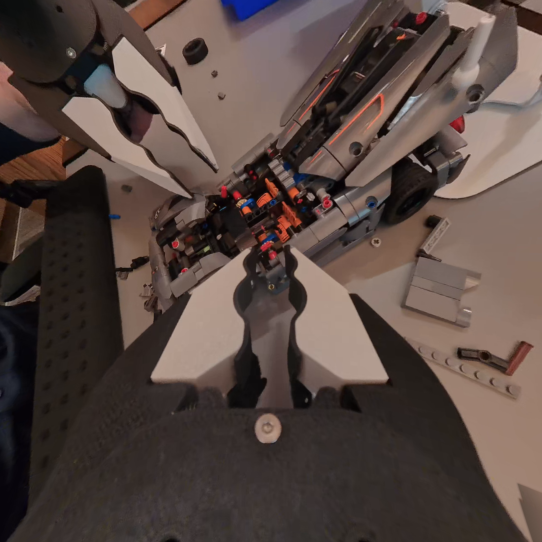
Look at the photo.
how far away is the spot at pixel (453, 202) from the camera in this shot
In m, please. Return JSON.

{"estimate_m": 0.188}

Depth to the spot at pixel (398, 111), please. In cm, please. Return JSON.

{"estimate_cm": 14.2}

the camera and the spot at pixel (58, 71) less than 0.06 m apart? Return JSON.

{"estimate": false}

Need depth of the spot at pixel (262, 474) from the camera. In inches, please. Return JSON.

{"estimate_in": 1.7}

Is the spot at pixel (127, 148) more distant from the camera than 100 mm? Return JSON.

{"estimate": true}

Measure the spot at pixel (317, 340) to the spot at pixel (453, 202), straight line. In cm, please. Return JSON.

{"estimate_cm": 19.4}

